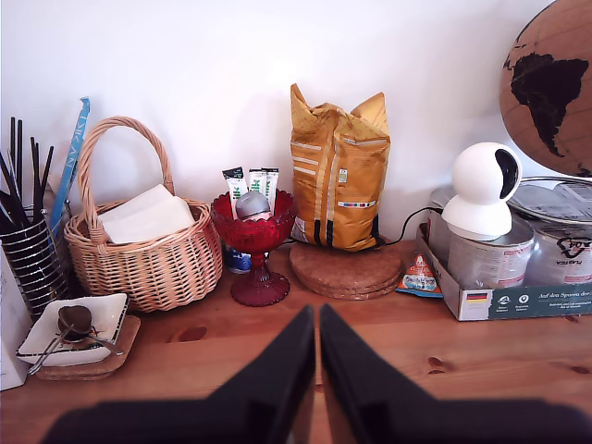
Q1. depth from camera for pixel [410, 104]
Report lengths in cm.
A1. 60.4 cm

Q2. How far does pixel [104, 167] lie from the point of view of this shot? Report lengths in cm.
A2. 62.4 cm

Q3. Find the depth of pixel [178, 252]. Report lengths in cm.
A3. 49.1 cm

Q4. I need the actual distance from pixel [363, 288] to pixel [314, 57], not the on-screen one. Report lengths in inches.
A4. 12.4 in

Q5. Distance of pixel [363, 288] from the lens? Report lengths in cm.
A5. 53.6 cm

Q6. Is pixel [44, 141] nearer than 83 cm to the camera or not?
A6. Yep

